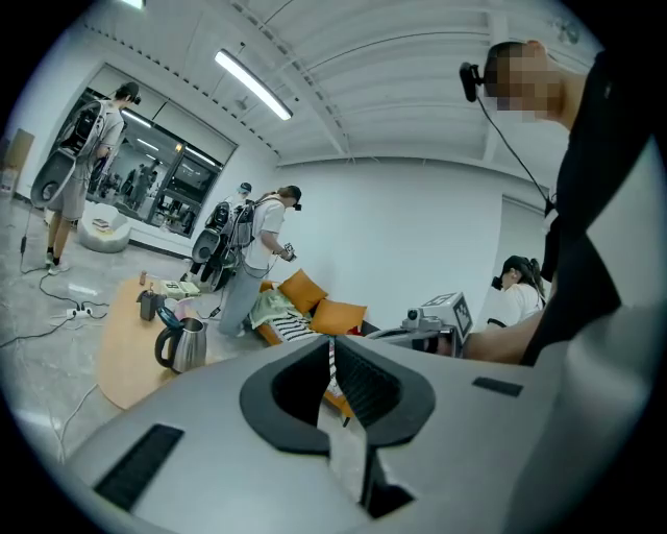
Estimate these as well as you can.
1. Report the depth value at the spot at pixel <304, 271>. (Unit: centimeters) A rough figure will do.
212 cm
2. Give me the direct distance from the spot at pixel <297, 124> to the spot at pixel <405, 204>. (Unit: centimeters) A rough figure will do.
212 cm
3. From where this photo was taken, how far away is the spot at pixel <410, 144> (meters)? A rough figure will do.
1.66 m
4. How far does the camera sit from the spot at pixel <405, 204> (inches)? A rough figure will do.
65 in
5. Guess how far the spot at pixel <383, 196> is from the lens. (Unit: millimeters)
1815 mm
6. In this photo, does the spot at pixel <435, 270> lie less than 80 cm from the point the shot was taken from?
no
